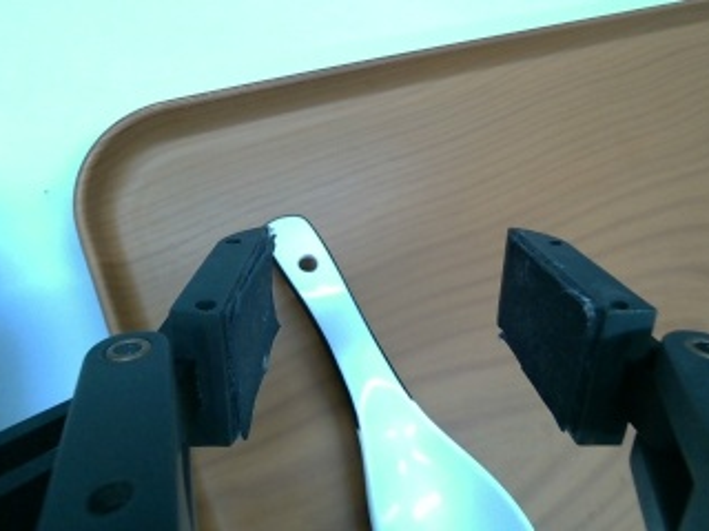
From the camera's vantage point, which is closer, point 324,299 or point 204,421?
point 204,421

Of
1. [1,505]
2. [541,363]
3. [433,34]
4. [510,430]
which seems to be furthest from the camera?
[433,34]

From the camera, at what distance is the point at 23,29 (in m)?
0.156

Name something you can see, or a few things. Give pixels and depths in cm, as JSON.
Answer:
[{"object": "tray", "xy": [597, 142], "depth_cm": 20.6}, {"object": "spoon", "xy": [375, 388], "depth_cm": 14.0}]

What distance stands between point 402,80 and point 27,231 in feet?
0.445

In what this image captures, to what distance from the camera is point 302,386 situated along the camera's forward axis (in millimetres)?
144

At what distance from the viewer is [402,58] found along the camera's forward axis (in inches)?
6.95

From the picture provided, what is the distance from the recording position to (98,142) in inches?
5.40

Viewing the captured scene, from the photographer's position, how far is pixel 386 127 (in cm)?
17.7

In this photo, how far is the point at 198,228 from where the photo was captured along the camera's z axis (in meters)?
0.148

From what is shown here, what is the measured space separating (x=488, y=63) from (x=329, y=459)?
164 millimetres

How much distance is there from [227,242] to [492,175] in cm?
12.0

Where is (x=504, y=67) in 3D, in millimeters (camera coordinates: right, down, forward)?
(63, -84, 202)

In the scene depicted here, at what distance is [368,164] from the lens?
17.1 centimetres

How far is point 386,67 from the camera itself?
17.6 cm

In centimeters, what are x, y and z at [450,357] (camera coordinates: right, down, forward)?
(3.2, 3.1, 16.0)

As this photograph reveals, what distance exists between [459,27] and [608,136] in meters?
0.080
